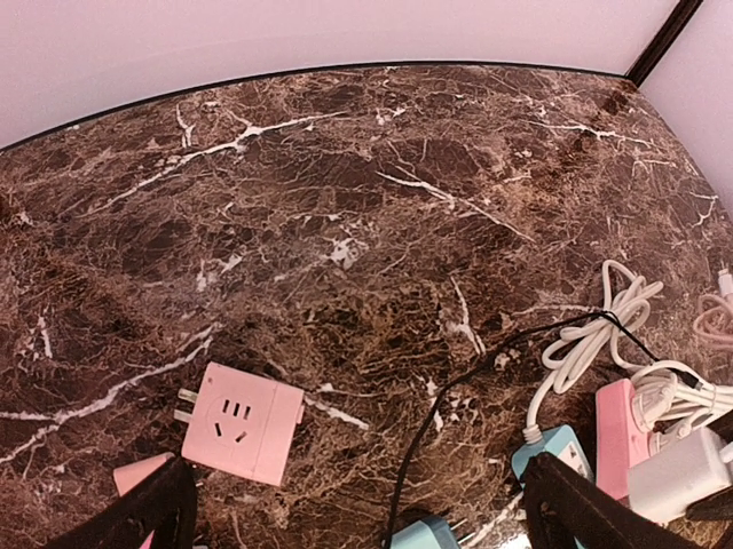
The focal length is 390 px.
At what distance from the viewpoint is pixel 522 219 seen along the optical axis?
374 mm

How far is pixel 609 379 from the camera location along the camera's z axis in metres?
0.312

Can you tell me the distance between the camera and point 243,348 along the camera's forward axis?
280mm

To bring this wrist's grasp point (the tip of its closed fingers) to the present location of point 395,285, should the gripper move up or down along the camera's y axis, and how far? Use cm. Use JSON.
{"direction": "up", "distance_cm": 4.6}

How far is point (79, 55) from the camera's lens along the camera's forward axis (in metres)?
0.301

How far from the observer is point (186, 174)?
33.7 cm

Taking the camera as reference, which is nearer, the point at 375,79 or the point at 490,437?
the point at 490,437

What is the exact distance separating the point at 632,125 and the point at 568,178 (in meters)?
0.271

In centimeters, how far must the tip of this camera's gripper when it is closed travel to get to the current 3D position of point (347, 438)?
18.1

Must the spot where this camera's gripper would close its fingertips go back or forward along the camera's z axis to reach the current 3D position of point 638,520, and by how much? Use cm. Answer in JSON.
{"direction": "back", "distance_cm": 3.9}

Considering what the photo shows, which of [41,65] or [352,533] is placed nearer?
[352,533]

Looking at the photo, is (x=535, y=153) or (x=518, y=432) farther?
(x=535, y=153)

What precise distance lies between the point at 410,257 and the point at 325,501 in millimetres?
206

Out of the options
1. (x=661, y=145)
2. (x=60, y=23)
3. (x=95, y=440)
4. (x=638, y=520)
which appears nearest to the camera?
(x=638, y=520)

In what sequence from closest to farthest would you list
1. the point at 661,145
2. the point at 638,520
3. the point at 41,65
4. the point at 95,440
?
the point at 638,520 → the point at 95,440 → the point at 41,65 → the point at 661,145

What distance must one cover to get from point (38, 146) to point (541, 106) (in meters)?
0.642

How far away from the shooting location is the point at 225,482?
0.236 m

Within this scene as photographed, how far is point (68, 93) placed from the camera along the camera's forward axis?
1.088 ft

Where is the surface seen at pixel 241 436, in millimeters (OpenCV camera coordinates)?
(-64, 89, 199)

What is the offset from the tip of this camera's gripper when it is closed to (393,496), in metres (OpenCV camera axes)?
(0.023, 0.103, 0.156)

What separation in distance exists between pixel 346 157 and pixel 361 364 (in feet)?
0.656

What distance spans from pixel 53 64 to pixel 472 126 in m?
0.483

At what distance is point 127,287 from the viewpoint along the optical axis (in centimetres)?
28.3

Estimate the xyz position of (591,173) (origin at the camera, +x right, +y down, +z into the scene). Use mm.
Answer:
(300, -131, 430)

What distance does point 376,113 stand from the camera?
405mm

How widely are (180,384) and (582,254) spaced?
396 mm

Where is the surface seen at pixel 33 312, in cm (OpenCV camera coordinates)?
(-27.8, 3.2, 25.8)
